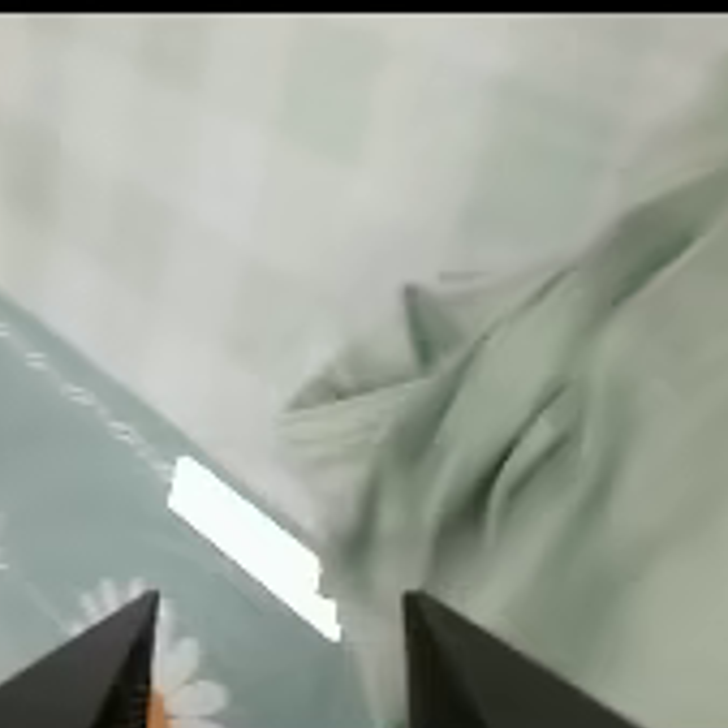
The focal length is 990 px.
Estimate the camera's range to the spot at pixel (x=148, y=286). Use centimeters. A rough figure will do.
39 centimetres.
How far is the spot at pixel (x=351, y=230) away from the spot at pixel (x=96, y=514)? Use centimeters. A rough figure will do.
20 centimetres.
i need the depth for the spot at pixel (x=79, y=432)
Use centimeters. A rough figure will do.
43 centimetres.
